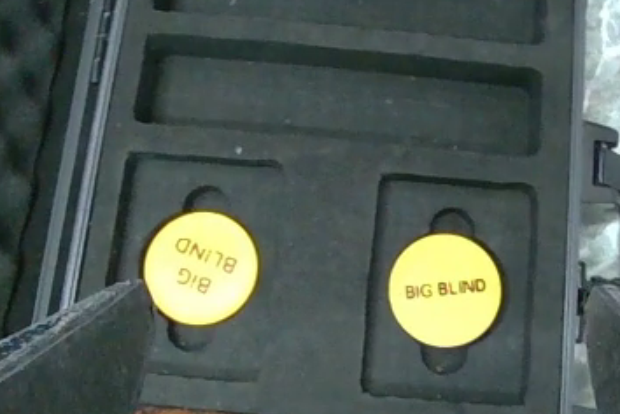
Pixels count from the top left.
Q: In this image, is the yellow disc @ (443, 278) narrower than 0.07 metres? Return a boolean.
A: true
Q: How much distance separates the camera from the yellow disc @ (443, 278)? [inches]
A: The distance from the camera to the yellow disc @ (443, 278) is 12.7 inches.
